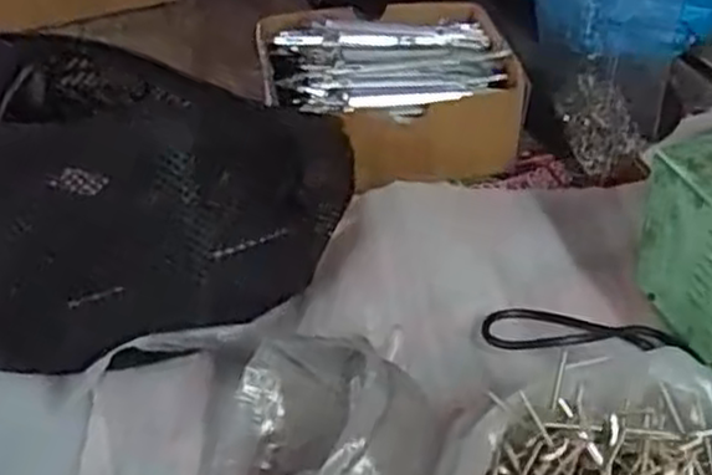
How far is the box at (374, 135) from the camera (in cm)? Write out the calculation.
Opposite edges: (264, 89), (528, 89)
Physical size ≈ 18.0 cm
Size in the image = 528 - 264 = 264 px
Focal length ≈ 880 px
Distance from the camera = focal length · physical size / size in the image = 880 · 18.0 / 264 = 60.0 cm
